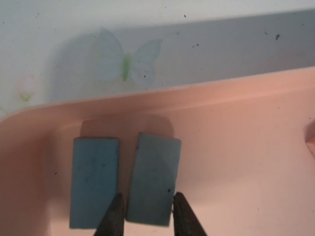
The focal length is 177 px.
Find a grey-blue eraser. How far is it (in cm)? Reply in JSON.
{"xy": [153, 172], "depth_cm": 9.7}
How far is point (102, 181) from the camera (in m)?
0.10
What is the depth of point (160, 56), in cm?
11.3
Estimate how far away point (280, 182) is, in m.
0.11
